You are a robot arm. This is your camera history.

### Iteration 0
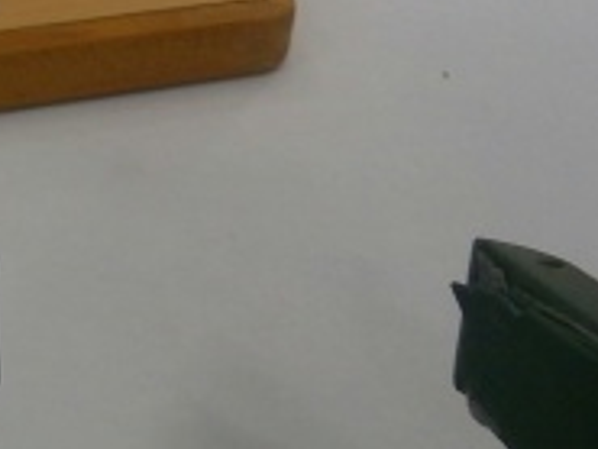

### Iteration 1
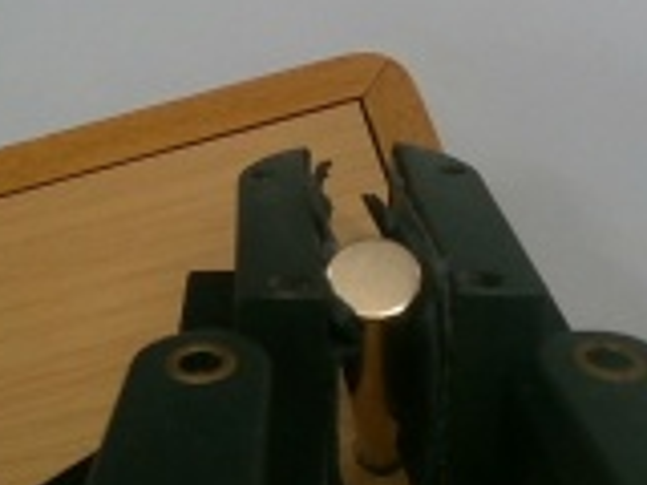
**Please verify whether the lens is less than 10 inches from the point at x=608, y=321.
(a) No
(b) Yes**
(b) Yes

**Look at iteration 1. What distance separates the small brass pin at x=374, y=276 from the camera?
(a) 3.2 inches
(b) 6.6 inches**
(a) 3.2 inches

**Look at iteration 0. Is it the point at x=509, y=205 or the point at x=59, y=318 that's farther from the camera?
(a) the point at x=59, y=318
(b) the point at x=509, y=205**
(b) the point at x=509, y=205

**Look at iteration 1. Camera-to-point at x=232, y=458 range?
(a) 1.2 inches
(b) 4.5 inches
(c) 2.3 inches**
(c) 2.3 inches

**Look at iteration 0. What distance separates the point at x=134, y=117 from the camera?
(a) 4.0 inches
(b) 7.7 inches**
(b) 7.7 inches

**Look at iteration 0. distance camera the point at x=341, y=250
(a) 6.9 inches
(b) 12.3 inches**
(a) 6.9 inches

